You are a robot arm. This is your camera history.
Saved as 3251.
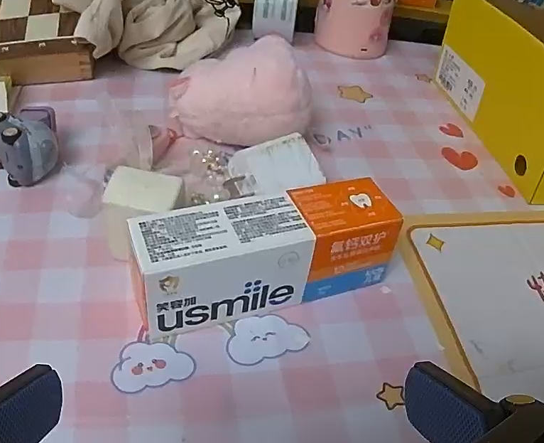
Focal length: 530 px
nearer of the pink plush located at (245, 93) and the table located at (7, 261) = table
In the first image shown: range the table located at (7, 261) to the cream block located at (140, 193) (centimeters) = 10.3
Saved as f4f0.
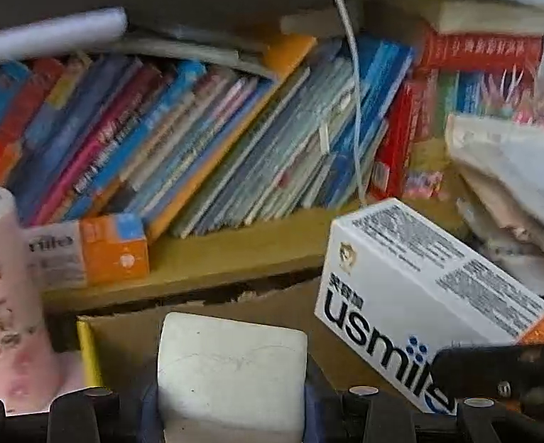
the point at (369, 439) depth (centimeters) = 8.4
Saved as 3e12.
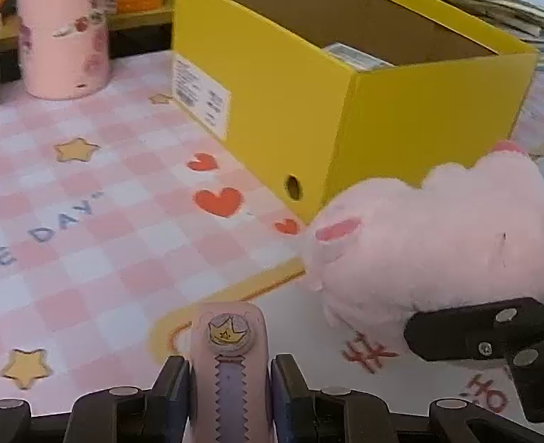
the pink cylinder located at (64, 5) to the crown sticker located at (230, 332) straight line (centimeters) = 37.4
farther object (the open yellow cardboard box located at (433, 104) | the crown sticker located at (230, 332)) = open yellow cardboard box
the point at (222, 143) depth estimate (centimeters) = 43.2
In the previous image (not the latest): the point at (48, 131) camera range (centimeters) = 44.2
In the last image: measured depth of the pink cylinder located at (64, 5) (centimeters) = 40.7
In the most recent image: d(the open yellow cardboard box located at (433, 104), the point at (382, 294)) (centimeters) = 21.2
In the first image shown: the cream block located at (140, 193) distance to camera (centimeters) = 28.3
